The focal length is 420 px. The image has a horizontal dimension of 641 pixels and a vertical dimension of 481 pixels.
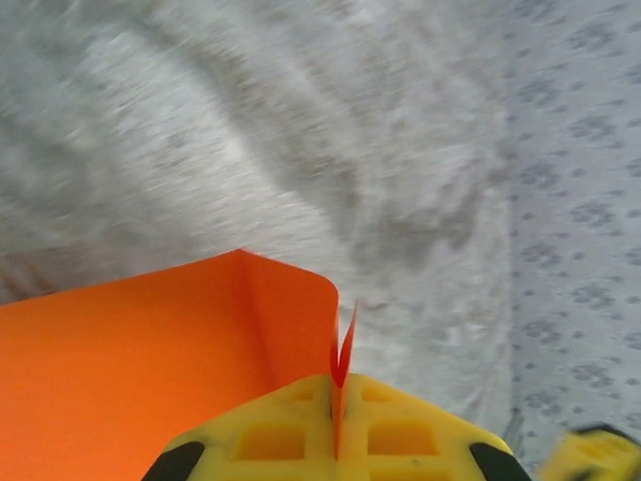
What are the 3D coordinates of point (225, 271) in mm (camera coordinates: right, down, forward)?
(-40, 13, 178)

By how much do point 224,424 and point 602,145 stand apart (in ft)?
2.069

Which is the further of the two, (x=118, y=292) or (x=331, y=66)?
(x=331, y=66)

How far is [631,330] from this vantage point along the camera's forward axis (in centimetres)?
54.5

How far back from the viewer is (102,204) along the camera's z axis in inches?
5.52

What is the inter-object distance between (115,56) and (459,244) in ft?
1.137

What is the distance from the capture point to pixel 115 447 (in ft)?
0.460

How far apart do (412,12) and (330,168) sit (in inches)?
6.75

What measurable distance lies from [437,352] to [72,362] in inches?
12.20

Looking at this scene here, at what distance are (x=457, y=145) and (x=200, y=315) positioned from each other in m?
0.324

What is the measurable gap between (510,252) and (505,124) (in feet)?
0.581

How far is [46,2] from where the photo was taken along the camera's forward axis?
0.415 ft

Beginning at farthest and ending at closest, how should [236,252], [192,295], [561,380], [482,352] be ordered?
[561,380], [482,352], [236,252], [192,295]

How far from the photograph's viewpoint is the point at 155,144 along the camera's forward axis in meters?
0.155

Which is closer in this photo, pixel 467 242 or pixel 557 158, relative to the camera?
pixel 467 242

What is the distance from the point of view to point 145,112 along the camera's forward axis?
0.498 ft

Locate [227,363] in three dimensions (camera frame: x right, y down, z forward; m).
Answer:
(-0.038, 0.051, 0.174)

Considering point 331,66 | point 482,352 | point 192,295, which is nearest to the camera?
point 192,295

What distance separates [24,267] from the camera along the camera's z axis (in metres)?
0.123

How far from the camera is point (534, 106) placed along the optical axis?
1.914 feet

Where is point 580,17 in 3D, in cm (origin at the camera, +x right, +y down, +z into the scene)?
(34.2, -29.2, 53.9)

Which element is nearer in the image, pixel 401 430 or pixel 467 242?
pixel 401 430

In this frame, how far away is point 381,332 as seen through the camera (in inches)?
11.45
